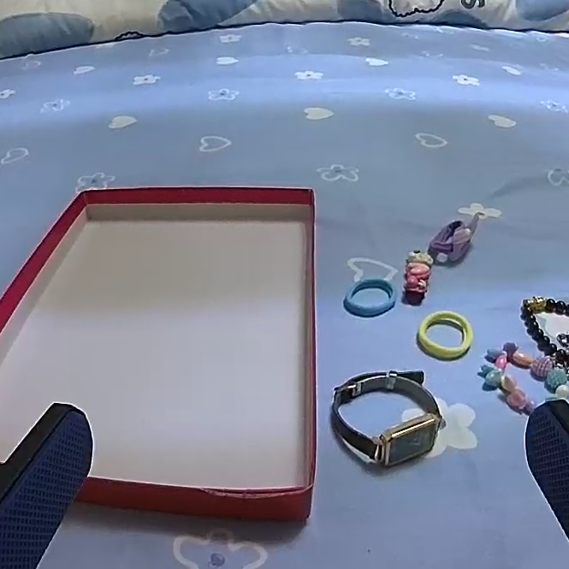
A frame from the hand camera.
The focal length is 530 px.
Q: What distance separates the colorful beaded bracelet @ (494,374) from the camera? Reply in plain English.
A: Along the camera's viewing axis, the colorful beaded bracelet @ (494,374) is 300 mm out.
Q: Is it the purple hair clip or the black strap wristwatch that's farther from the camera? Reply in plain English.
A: Between the purple hair clip and the black strap wristwatch, the greater distance from the camera belongs to the purple hair clip.
